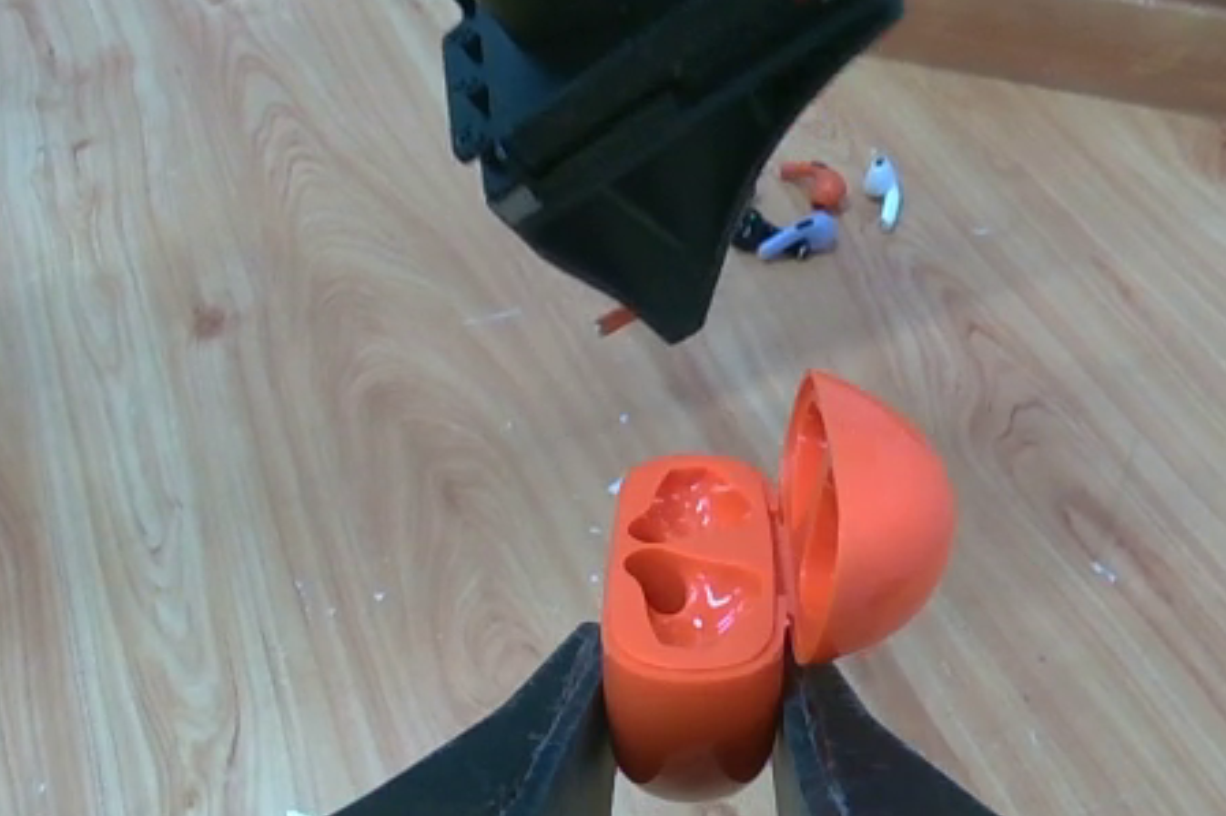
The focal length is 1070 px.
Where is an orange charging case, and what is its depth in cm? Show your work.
Pixel: (834, 549)
Edge pixels: (606, 711), (897, 416)
Apparent size = √((897 − 606)² + (711 − 416)²) = 414 px
Real size ≈ 4.6 cm
Depth = focal length × real size ÷ apparent size = 1070 × 4.6 ÷ 414 = 11.9 cm
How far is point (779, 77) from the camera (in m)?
0.232
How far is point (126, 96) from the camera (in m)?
0.466
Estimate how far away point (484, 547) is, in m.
0.340
